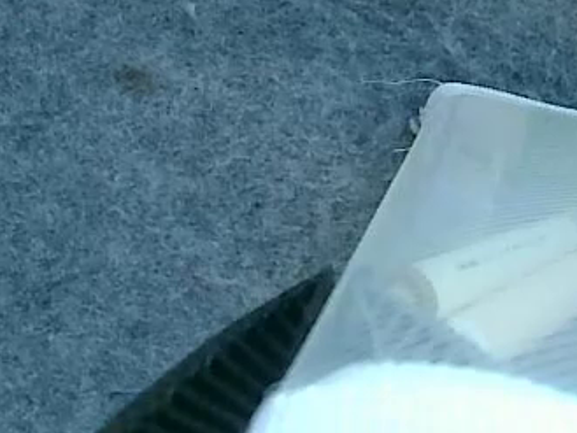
- how far away is point x=111, y=260 from the camera in this shot
(Unit: centimetres) No need to be exact.
= 24
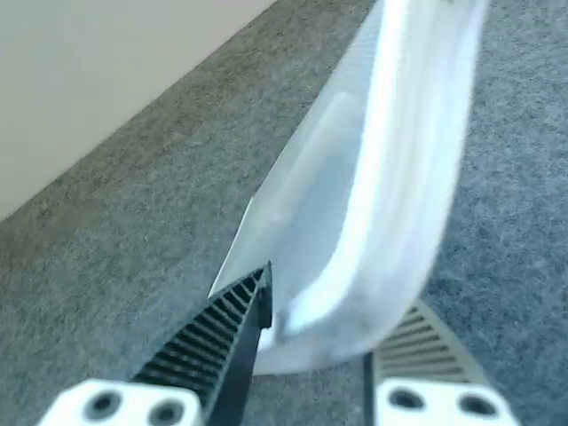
- how far away is point x=82, y=295 from the camera in this shot
(Unit: centimetres) No need to be exact.
= 34
